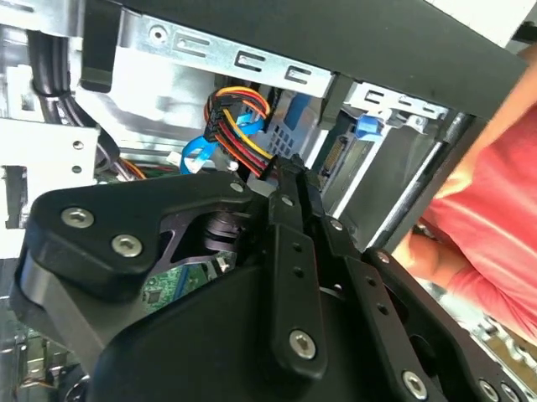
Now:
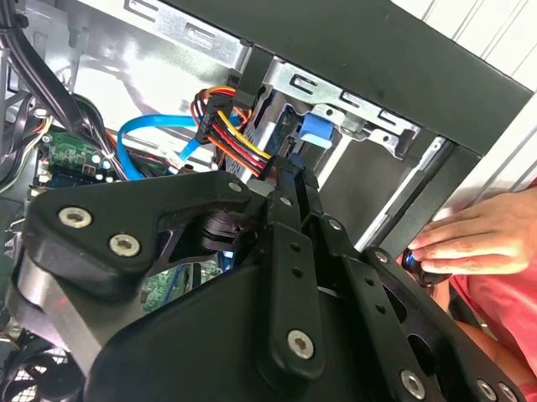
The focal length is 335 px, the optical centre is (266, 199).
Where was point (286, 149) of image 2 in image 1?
[339, 148]
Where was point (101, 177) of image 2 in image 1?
hidden
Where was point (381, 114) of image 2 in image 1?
[425, 106]
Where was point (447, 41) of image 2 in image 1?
[482, 39]
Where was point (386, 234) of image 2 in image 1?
[417, 197]
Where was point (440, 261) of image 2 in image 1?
hidden
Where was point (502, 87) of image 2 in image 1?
[510, 66]
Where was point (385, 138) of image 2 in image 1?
[417, 121]
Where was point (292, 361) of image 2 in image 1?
on the gripper
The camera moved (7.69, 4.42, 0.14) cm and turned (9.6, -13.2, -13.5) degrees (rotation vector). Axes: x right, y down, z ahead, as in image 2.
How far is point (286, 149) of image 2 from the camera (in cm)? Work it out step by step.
In image 1: (339, 148)
Lens distortion: small
Corrected for the turn = (339, 148) rotated by (-9.6, 13.2, 13.5) degrees = (428, 232)
Shift in x = 428 - 286 = 142 px
Pixels from centre = 428 - 266 = 162 px
Depth = (focal length * move right - pixels from centre * move ahead) / shift = (335 * 7.69 - 162 * 0.14) / 142 = (2576.15 - 22.68) / 142 = 2553.47 / 142 = 18.0 cm
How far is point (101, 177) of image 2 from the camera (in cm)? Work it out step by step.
In image 1: hidden, so can't triangulate
Estimated depth: about 30.8 cm
